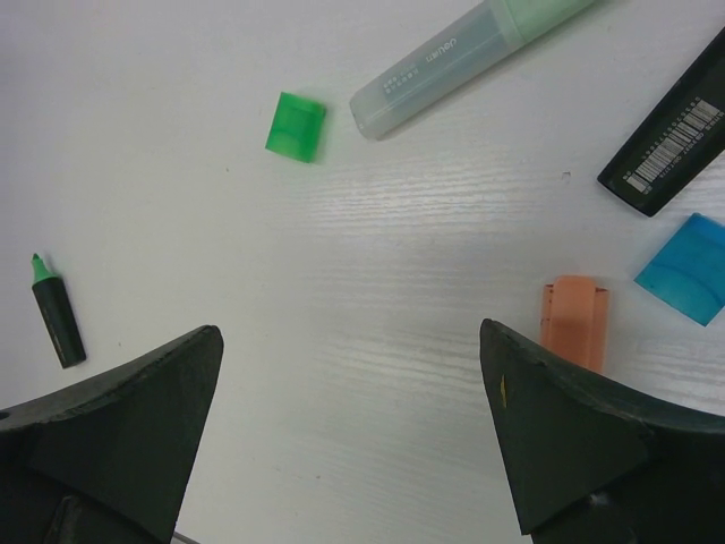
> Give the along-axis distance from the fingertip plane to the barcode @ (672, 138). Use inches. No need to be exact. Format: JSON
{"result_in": 2}
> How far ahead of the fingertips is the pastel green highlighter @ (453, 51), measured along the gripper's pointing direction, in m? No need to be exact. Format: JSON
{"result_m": 0.10}
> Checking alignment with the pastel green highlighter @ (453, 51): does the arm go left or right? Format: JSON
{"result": "right"}
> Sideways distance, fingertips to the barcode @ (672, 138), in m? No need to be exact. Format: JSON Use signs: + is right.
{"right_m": 0.11}
